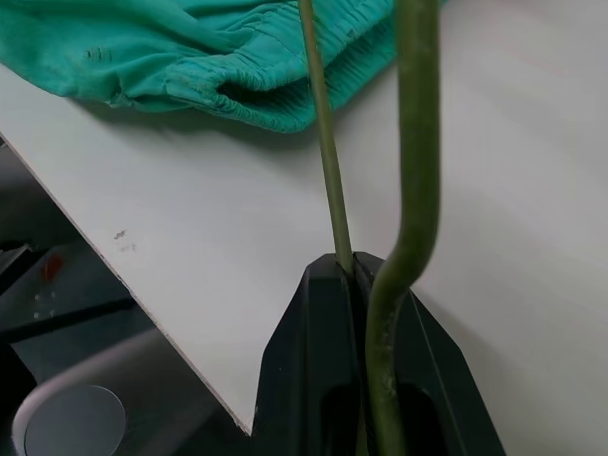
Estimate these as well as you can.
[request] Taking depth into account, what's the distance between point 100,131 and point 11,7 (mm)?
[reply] 65
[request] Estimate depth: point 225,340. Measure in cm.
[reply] 12.3
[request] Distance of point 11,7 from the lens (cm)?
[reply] 15.9
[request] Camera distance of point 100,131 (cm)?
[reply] 15.4
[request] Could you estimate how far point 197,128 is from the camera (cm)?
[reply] 14.7
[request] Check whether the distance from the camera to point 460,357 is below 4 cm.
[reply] Nope
